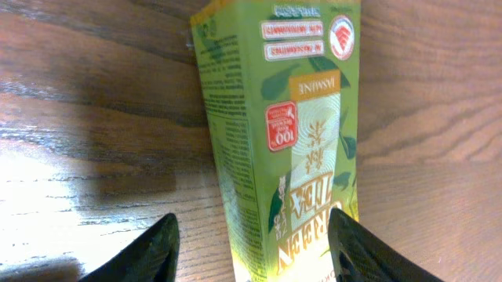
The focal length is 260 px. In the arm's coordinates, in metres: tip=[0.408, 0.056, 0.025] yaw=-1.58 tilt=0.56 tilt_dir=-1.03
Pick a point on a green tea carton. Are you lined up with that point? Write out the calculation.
Green tea carton: pixel (290, 134)
Where the gripper would land: (248, 233)
Error right in the picture ≈ 0.011 m
Error up in the picture ≈ 0.037 m
Picture right, in the arm's axes = (cos(yaw), sin(yaw)) = (cos(-1.58), sin(-1.58)) = (-0.009, -1.000)
Picture up, in the arm's axes = (-sin(yaw), cos(yaw)) = (1.000, -0.009)
Move = error right × picture right + error up × picture up = 0.011 × (-0.009, -1.000) + 0.037 × (1.000, -0.009) = (0.037, -0.011) m
Goal = tip + move = (0.408, 0.056) + (0.037, -0.011) = (0.445, 0.045) m
Length of the move = √(0.037² + (-0.011)²) = 0.039 m
Lined up (within 0.02 m)? 0.039 ≥ 0.02, so no
